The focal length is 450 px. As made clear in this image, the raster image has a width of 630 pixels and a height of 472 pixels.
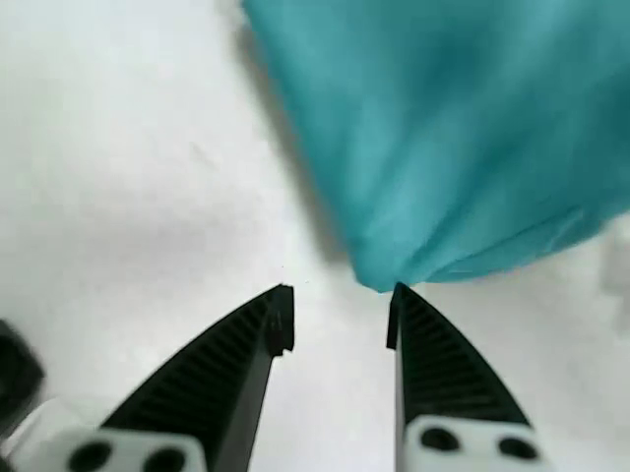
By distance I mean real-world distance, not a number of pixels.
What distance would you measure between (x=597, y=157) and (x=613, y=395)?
0.114 meters

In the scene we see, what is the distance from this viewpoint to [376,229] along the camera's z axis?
184mm

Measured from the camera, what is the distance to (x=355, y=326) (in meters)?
0.210

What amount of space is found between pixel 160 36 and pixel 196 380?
0.517 ft

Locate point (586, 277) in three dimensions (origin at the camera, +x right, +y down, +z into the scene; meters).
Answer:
(0.124, 0.021, 0.198)

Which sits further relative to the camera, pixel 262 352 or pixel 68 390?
pixel 68 390

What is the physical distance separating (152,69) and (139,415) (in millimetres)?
159

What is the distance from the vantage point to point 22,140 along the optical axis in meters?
0.207

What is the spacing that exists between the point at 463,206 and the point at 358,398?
0.103 meters

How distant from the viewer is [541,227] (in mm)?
186

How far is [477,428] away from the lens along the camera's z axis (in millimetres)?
77

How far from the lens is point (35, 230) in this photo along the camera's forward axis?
0.215 metres

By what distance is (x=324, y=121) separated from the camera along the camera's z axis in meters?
0.184

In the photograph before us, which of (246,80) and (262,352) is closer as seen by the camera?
(262,352)

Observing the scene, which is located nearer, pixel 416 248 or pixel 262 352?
pixel 262 352

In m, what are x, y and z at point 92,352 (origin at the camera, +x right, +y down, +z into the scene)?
(-0.105, 0.060, 0.222)

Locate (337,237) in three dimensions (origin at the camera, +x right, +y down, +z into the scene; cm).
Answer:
(1.5, 0.3, 20.4)

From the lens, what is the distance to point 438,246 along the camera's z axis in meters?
0.186

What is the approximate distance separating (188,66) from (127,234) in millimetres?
82

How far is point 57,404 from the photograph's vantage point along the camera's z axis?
0.227m

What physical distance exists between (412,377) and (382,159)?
4.38 inches
